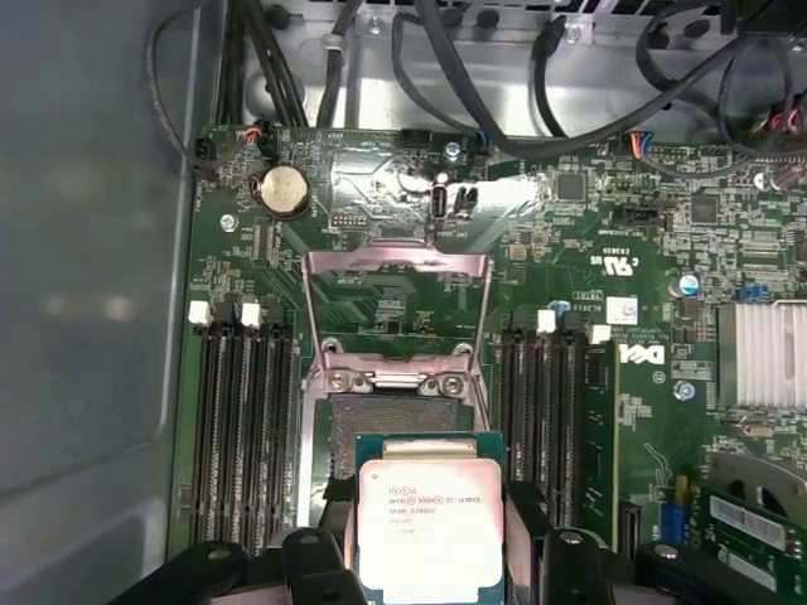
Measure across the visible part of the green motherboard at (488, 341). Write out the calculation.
True size: about 22.6 cm
Edges: (183, 341), (716, 341)
Size in pixels = 716 - 183 = 533 px
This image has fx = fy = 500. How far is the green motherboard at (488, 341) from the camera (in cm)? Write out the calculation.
Distance from the camera = focal length * true size / size in pixels = 500 * 22.6 / 533 = 21.2 cm
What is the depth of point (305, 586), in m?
0.089
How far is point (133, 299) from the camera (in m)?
0.178
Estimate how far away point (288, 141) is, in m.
0.219
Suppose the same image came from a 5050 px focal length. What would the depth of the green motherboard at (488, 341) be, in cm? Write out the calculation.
Distance from the camera = focal length * true size / size in pixels = 5050 * 22.6 / 533 = 214.1 cm
